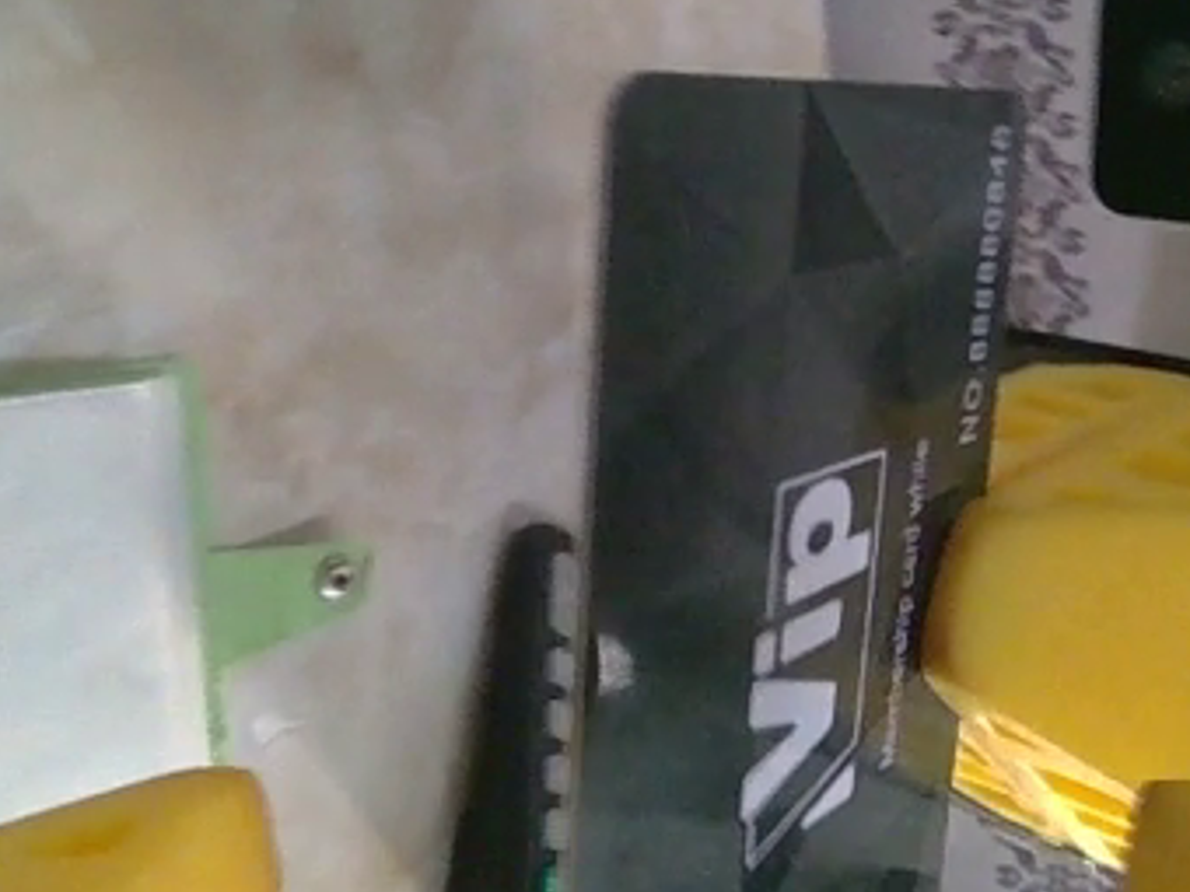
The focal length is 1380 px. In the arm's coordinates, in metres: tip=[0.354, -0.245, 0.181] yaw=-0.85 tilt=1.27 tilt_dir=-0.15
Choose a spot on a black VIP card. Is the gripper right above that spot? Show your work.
Black VIP card: pixel (761, 508)
Spot straight below the gripper: (691, 845)
Gap right in the image ≈ -0.002 m
Gap up in the image ≈ 0.023 m
Image right, in the arm's axes = (cos(yaw), sin(yaw)) = (cos(-0.85), sin(-0.85)) = (0.660, -0.751)
Image up, in the arm's axes = (-sin(yaw), cos(yaw)) = (0.751, 0.660)
Move = gap right · image right + gap up · image up = -0.002 · (0.660, -0.751) + 0.023 · (0.751, 0.660) = (0.016, 0.017) m
Target = tip + move = (0.354, -0.245) + (0.016, 0.017) = (0.370, -0.228) m
Length of the move = √(0.016² + 0.017²) = 0.023 m
Lined up (within 0.02 m)? 0.023 ≥ 0.02, so no
